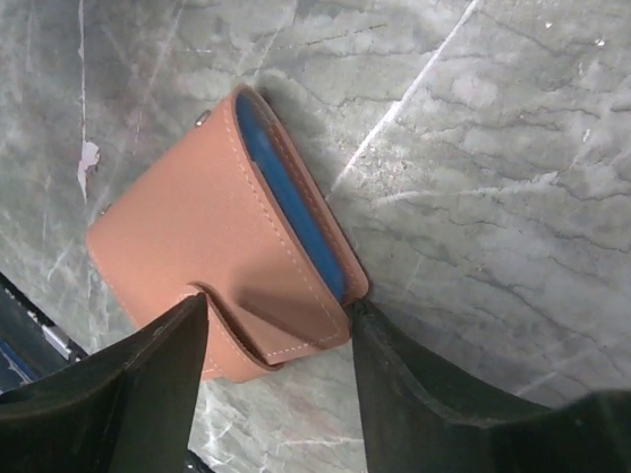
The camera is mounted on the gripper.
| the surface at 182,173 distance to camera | 15.0 centimetres |
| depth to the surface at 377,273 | 14.6 centimetres |
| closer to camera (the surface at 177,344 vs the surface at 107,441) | the surface at 107,441 |
